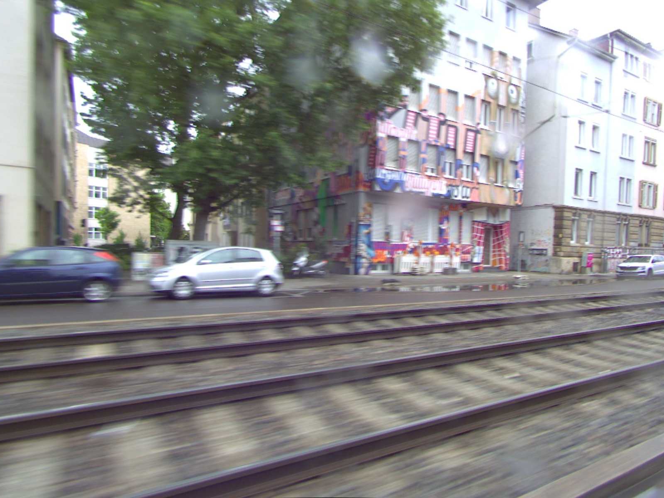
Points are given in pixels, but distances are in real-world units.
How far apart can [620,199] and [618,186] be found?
3.46ft

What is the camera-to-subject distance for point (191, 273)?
39.4 feet

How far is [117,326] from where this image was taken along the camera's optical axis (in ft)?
22.7

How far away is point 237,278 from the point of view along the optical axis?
12725mm

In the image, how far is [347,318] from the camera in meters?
8.14

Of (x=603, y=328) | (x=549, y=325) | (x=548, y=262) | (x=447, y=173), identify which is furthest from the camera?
(x=548, y=262)

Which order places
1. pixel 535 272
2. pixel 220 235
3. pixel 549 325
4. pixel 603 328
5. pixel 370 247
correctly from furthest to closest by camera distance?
pixel 220 235
pixel 535 272
pixel 370 247
pixel 549 325
pixel 603 328

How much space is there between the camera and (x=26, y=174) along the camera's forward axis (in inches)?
573

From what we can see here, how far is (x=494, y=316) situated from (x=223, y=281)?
7.90 metres

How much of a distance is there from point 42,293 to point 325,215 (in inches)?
662

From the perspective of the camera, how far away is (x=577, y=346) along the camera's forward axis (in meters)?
6.50

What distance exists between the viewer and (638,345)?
6.68m

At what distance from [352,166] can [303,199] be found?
6.00 meters

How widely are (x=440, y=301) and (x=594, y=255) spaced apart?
25.4 metres

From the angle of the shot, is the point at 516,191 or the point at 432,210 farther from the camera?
the point at 516,191

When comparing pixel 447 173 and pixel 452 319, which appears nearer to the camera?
pixel 452 319

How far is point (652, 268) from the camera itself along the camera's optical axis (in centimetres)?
2670

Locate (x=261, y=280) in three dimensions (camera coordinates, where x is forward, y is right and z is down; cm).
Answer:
(1320, -229, 99)

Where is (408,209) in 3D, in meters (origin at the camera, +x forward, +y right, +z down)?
(23.81, 4.44, -2.21)

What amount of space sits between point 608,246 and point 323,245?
932 inches

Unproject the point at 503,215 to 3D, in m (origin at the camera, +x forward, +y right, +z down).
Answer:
(28.25, 11.84, -2.24)

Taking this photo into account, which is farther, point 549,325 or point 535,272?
point 535,272

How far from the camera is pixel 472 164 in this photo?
25.0 m
